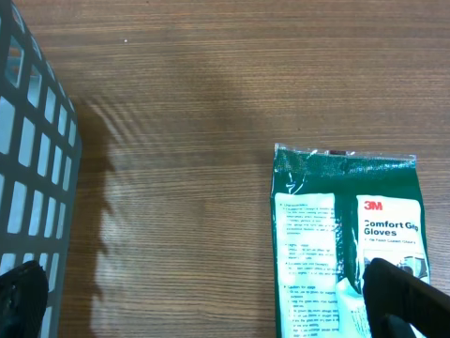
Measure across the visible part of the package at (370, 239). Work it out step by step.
Physical size ≈ 12.9 cm
Opposite edges: (273, 241), (425, 239)
Apparent size = sqrt((425 - 273)^2 + (241 - 239)^2) = 152 px
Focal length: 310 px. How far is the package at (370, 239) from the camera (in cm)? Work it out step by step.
Depth = focal length * physical size / apparent size = 310 * 12.9 / 152 = 26.3 cm
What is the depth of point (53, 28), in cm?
33.4
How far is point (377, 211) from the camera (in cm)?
26.2
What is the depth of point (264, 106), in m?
0.306
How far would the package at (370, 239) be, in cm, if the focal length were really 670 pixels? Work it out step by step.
Depth = focal length * physical size / apparent size = 670 * 12.9 / 152 = 56.9 cm
